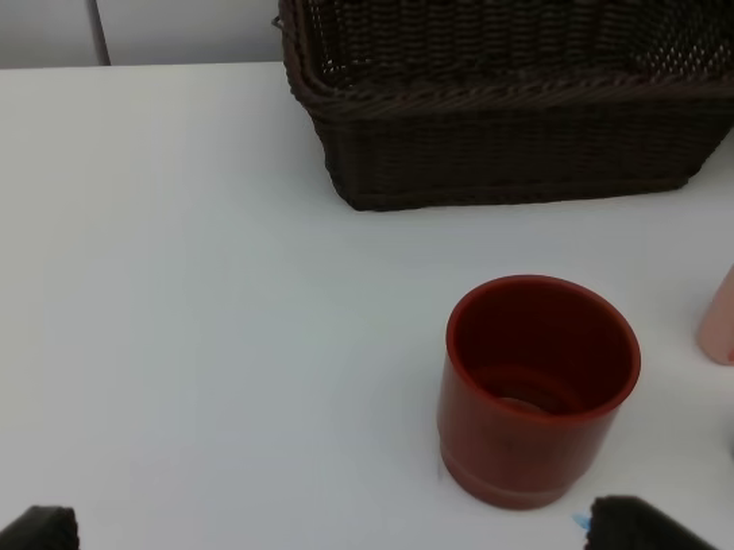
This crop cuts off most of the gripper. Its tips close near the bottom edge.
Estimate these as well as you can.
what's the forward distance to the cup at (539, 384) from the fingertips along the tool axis 29.2 centimeters
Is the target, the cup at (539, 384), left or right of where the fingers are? Right
